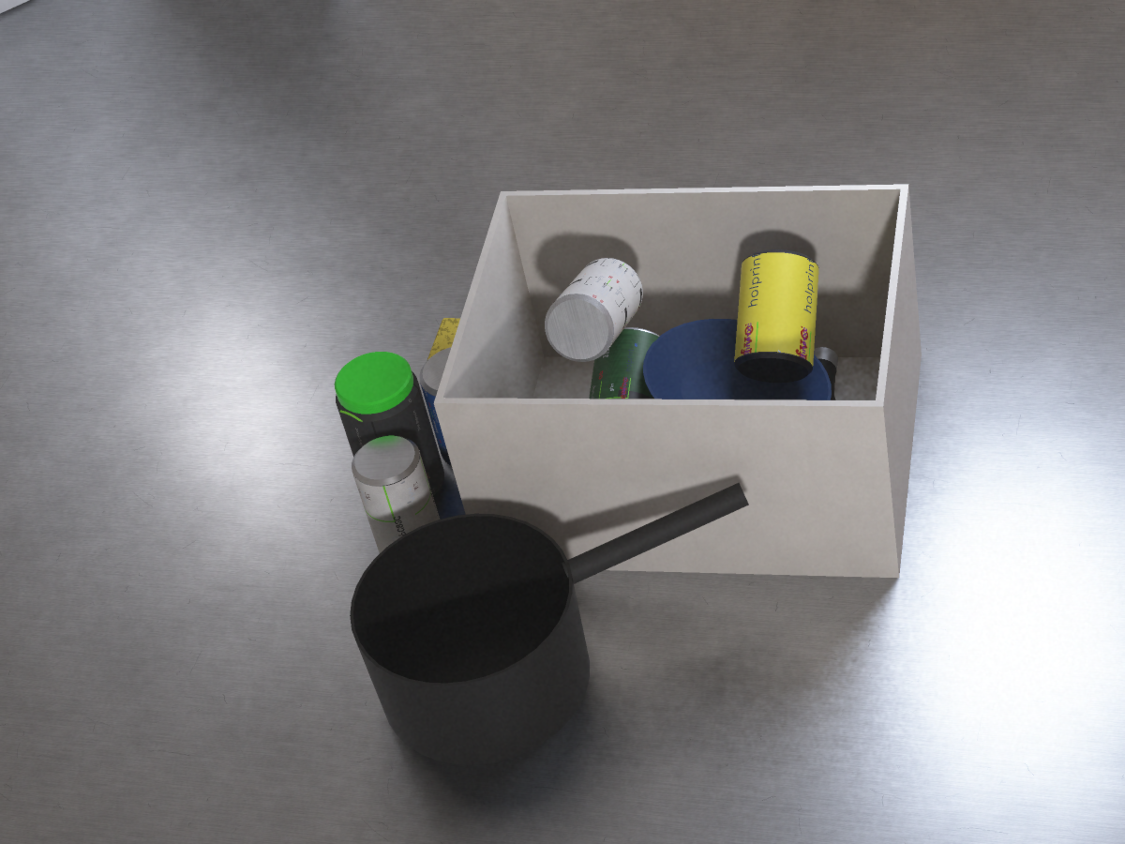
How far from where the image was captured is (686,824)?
1866 millimetres

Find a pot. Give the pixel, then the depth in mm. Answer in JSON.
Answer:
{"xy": [486, 624], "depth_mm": 2061}

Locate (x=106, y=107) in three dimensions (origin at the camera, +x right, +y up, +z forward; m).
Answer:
(-0.581, 0.400, 2.803)

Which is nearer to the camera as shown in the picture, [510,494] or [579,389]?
[510,494]

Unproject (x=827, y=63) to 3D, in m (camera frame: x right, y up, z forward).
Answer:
(0.314, 0.425, 2.612)

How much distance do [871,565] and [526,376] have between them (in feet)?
1.422

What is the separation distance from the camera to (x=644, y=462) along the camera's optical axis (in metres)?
1.975

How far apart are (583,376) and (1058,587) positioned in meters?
0.557

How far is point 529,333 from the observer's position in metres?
2.259

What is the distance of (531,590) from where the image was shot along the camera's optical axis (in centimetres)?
205.8

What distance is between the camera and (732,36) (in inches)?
105.68

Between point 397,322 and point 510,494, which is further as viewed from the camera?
point 397,322

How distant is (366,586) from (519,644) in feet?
0.520

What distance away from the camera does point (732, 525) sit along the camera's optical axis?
2013mm

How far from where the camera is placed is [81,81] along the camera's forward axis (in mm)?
2858

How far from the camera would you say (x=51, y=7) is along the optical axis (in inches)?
118.25

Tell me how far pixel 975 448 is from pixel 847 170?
464mm
